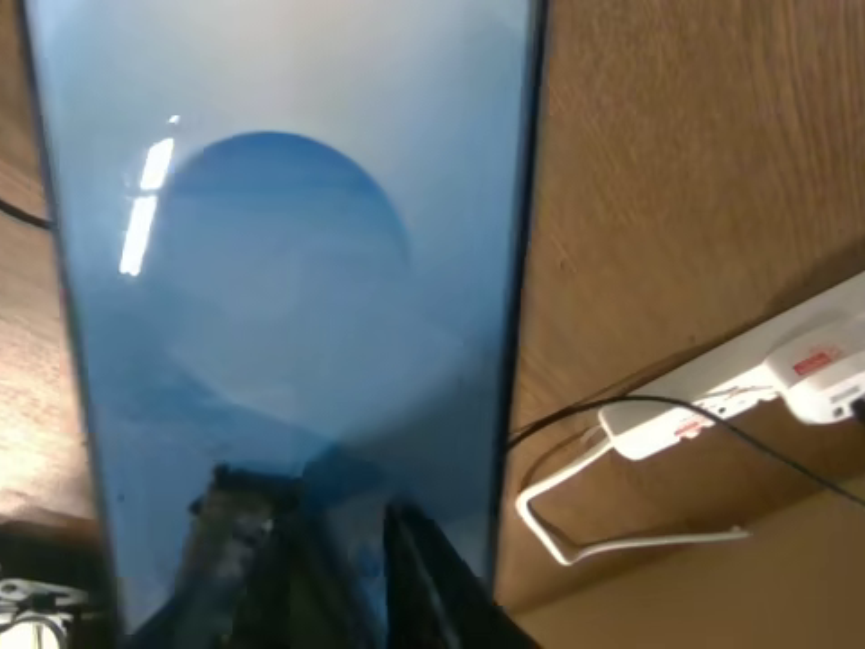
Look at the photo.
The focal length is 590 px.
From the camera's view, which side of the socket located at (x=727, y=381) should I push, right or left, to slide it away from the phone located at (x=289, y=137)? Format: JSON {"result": "left"}
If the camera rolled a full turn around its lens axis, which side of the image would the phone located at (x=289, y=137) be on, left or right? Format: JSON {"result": "left"}
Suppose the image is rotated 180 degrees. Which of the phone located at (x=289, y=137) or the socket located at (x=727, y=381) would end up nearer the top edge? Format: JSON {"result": "the socket"}
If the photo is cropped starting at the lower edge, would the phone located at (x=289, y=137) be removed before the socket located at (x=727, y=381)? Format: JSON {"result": "no"}
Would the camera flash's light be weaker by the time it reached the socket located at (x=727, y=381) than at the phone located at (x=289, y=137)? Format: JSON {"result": "yes"}
